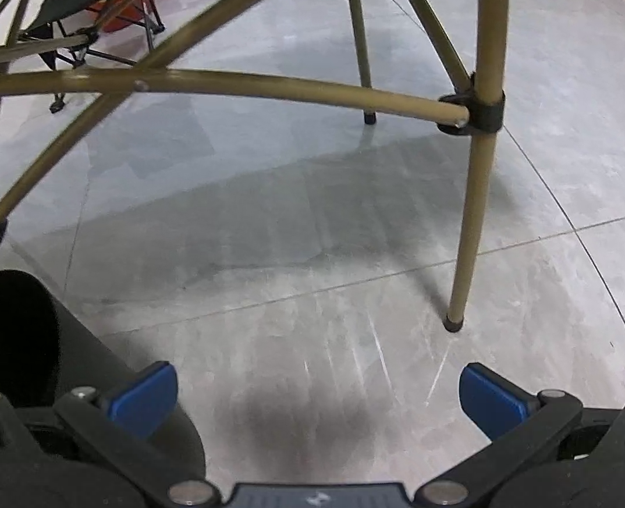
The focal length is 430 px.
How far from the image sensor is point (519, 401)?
9.2 centimetres

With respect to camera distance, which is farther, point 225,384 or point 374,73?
point 374,73

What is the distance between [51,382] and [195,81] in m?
0.379

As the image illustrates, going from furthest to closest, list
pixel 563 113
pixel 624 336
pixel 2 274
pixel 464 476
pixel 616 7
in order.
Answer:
pixel 616 7 → pixel 563 113 → pixel 624 336 → pixel 2 274 → pixel 464 476

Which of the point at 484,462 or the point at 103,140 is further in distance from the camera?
the point at 103,140

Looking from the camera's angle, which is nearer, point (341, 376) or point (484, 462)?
point (484, 462)

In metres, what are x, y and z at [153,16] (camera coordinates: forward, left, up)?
(1.191, 0.519, 0.778)

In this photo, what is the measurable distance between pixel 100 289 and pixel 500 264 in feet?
1.964

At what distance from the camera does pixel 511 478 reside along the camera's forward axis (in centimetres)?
5.9

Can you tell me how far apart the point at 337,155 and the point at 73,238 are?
0.503 m

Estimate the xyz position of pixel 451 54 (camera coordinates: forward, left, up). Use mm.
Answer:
(284, -102, 148)

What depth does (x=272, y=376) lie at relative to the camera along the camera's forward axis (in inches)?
19.91

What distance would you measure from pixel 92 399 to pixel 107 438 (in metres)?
0.027

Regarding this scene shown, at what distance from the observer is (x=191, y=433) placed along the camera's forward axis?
1.452ft

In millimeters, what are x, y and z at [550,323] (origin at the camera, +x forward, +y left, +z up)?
(483, -300, -87)

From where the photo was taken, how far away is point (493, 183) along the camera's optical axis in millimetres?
634

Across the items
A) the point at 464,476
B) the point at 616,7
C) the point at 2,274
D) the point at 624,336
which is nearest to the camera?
the point at 464,476

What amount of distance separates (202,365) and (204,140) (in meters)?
0.465

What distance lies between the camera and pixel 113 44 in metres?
1.264

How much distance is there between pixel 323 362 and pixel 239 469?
163 mm

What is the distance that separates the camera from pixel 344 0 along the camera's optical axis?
3.816 ft

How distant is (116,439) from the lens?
6.9cm

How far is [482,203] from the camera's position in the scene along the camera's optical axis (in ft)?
1.082
